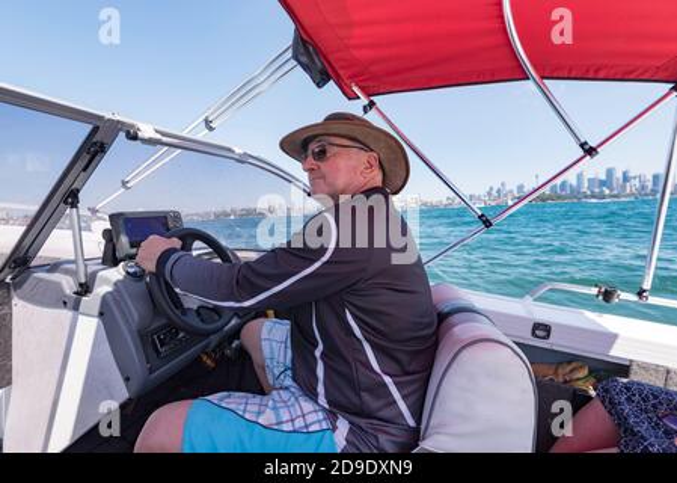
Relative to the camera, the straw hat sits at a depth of 114.6 centimeters.
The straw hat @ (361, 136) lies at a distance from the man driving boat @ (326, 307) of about 45.8 centimeters.
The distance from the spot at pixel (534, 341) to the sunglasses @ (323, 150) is 119.2 centimeters.
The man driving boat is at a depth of 105.2 centimeters.
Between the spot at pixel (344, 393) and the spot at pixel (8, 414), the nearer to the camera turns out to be the spot at pixel (344, 393).
